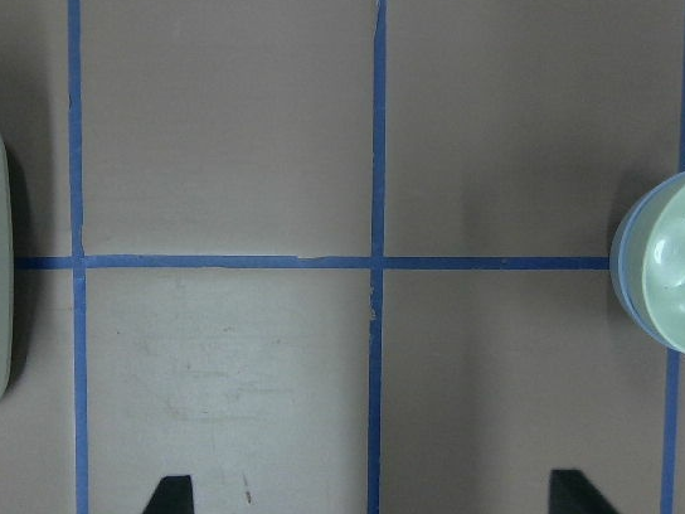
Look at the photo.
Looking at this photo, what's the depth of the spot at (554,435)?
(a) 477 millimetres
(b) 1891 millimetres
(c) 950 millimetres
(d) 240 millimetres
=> (a) 477 millimetres
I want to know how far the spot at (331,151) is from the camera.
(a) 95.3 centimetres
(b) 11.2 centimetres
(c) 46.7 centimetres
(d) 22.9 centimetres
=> (c) 46.7 centimetres
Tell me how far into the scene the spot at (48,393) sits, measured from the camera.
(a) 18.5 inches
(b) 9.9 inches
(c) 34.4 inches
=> (a) 18.5 inches
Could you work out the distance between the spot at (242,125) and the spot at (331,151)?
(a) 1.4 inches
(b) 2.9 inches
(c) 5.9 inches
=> (b) 2.9 inches
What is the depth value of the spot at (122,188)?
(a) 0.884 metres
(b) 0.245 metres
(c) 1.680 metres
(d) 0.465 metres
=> (d) 0.465 metres
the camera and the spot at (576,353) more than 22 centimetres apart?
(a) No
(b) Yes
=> (b) Yes
